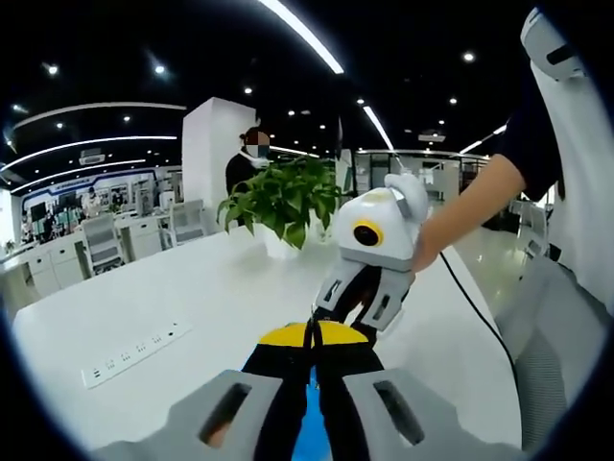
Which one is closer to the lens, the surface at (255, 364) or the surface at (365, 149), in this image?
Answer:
The surface at (255, 364).
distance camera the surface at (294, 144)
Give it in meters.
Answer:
5.12 meters.
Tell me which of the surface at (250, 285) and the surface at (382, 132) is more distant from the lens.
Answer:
The surface at (382, 132).
